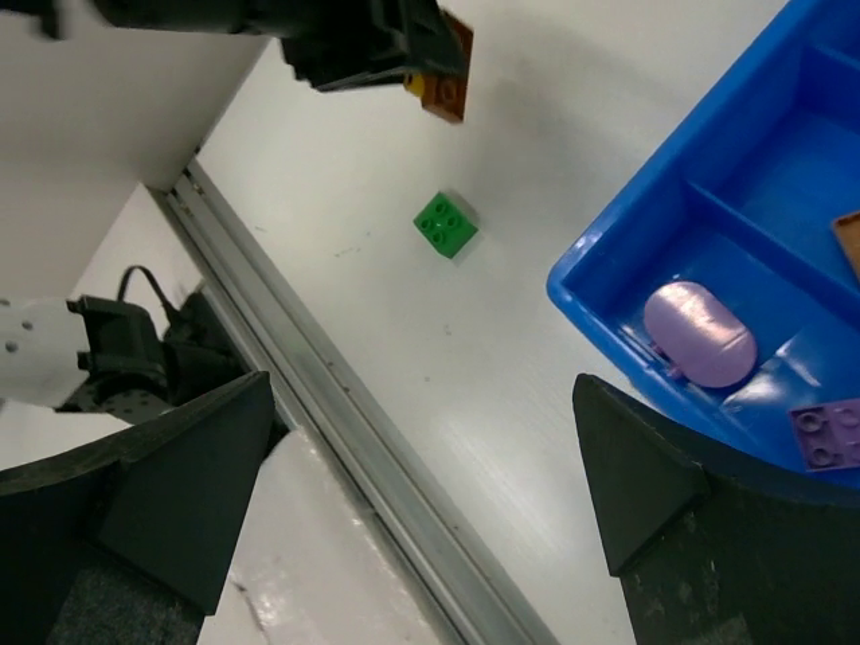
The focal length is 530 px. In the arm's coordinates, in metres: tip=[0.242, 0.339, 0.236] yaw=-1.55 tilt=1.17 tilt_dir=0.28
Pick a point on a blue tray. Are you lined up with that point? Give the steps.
Blue tray: at (766, 258)
Going straight down, the gripper lands at: (609, 417)
Gap right in the picture ≈ 0.095 m
Gap up in the picture ≈ 0.082 m
Picture right, in the arm's axes = (cos(yaw), sin(yaw)) = (cos(-1.55), sin(-1.55)) = (0.021, -1.000)
Picture up, in the arm's axes = (-sin(yaw), cos(yaw)) = (1.000, 0.021)
Move = gap right × picture right + gap up × picture up = 0.095 × (0.021, -1.000) + 0.082 × (1.000, 0.021) = (0.084, -0.093) m
Goal = tip + move = (0.242, 0.339) + (0.084, -0.093) = (0.326, 0.246) m
Length of the move = √(0.084² + (-0.093)²) = 0.125 m
Lined up (within 0.02 m)? 0.125 ≥ 0.02, so no
